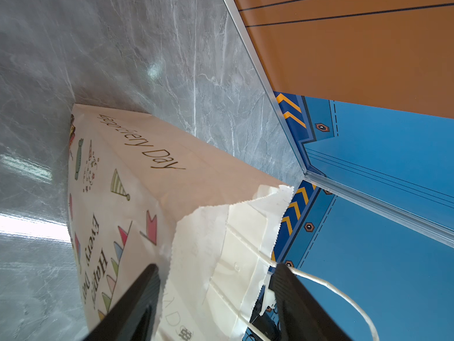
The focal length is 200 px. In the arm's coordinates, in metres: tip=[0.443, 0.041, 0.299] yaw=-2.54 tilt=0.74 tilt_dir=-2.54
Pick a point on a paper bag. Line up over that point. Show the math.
Paper bag: pixel (146, 174)
Going straight down, the gripper lands at: (85, 131)
Offset right in the image ≈ -0.002 m
Offset up in the image ≈ 0.025 m, ignoring height (the point only appears below the landing spot because of the viewpoint)
Image right, in the arm's axes = (cos(yaw), sin(yaw)) = (cos(-2.54), sin(-2.54)) = (-0.824, -0.566)
Image up, in the arm's axes = (-sin(yaw), cos(yaw)) = (0.566, -0.824)
Move = offset right × image right + offset up × image up = -0.002 × (-0.824, -0.566) + 0.025 × (0.566, -0.824) = (0.016, -0.019) m
New position = tip + move = (0.443, 0.041) + (0.016, -0.019) = (0.459, 0.022) m
Distance to move = √(0.016² + (-0.019)²) = 0.025 m
Already lined up (within 0.02 m)? 0.025 ≥ 0.02, so no
